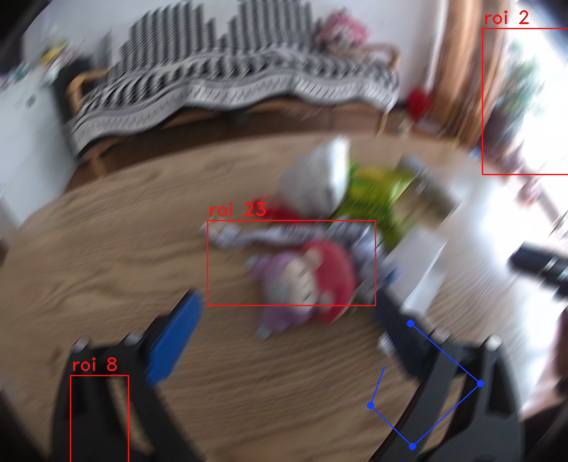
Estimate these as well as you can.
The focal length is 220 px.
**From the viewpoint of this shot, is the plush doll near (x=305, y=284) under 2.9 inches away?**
No.

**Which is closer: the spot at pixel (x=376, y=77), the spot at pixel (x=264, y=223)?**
The spot at pixel (x=264, y=223).

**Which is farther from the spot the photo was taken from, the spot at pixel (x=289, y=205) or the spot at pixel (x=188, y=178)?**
The spot at pixel (x=188, y=178).

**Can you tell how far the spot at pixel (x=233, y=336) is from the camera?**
5.8 inches.

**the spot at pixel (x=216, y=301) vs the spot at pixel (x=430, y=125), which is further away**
The spot at pixel (x=430, y=125).

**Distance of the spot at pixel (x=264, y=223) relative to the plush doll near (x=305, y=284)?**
3.8 inches.

